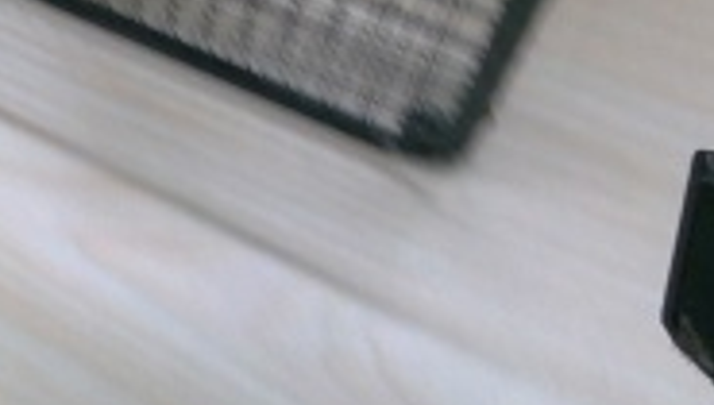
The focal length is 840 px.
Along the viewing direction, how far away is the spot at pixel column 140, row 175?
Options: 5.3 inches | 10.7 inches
10.7 inches
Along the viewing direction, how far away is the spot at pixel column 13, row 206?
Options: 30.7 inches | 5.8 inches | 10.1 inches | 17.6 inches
10.1 inches
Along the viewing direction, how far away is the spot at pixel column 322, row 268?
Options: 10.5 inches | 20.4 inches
10.5 inches
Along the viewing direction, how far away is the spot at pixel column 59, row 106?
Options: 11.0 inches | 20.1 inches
11.0 inches
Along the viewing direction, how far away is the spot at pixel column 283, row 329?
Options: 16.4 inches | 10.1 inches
10.1 inches
